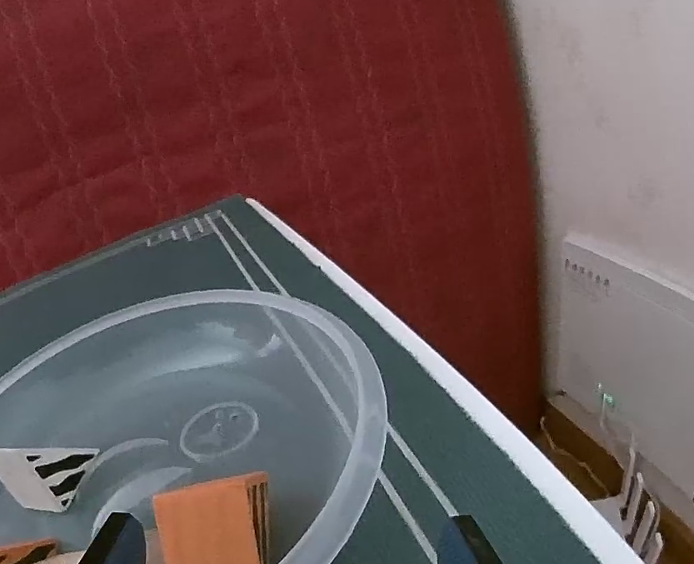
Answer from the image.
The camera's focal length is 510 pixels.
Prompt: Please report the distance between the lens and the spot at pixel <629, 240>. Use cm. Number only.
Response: 69.9

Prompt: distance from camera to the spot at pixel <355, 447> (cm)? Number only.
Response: 15.1

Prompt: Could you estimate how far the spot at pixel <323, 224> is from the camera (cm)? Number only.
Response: 69.9

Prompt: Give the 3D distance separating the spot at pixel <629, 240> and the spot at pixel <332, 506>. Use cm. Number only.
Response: 72.8

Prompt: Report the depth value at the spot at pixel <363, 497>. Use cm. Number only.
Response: 13.5

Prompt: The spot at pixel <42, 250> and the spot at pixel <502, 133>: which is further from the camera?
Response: spot at pixel <502, 133>

